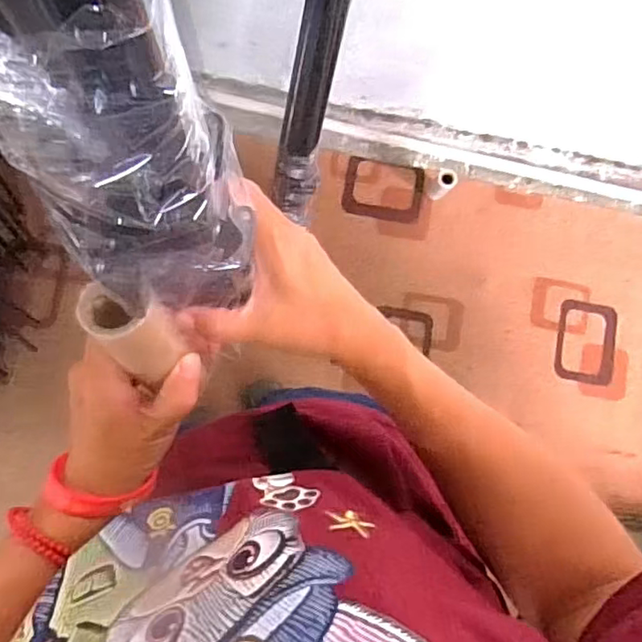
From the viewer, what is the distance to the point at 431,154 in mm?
1370

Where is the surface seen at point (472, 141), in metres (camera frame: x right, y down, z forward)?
(0.353, -0.419, 1.373)

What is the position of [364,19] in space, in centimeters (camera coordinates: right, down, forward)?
(8.9, -60.9, 119.3)

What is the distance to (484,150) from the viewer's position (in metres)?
1.380

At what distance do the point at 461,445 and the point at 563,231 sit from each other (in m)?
1.200

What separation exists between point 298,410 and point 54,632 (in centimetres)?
20.5

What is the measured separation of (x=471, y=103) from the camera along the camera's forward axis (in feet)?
4.391

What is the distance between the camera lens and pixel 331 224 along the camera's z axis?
4.315ft

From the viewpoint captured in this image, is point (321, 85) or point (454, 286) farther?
point (454, 286)

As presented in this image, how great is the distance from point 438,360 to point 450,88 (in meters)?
0.605

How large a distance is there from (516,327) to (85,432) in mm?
1137

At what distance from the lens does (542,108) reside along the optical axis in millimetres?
1366

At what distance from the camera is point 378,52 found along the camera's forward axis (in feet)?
4.075

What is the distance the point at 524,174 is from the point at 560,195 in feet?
0.320

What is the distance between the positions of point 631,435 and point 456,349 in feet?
1.440

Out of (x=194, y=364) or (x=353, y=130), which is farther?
(x=353, y=130)

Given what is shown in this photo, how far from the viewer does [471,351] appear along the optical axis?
127.8 cm

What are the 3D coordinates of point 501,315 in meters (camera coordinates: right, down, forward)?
(0.401, -0.012, 1.310)

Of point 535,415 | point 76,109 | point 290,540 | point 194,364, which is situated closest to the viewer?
point 76,109

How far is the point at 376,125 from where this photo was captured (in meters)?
1.332

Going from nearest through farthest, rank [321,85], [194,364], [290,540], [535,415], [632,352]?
[290,540] < [194,364] < [321,85] < [535,415] < [632,352]

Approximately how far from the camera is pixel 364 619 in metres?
0.193
